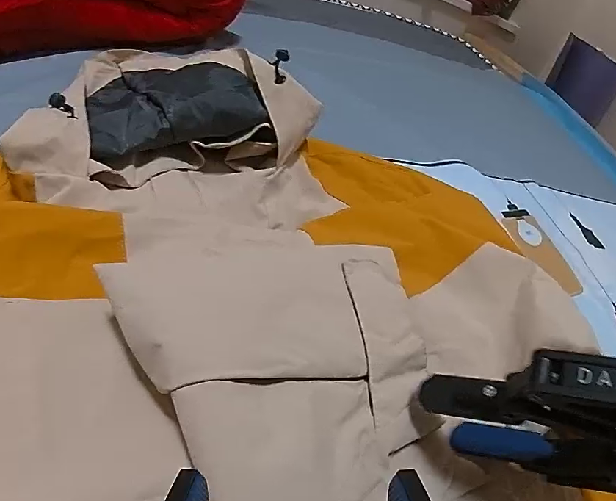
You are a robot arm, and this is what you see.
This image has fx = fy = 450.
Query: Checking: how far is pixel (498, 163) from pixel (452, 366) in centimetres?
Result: 42.0
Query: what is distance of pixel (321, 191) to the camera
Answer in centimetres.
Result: 36.6
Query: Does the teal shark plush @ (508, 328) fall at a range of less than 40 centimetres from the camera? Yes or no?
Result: No teal shark plush in this image
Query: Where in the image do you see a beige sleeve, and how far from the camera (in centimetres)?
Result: (272, 393), 19.5 centimetres
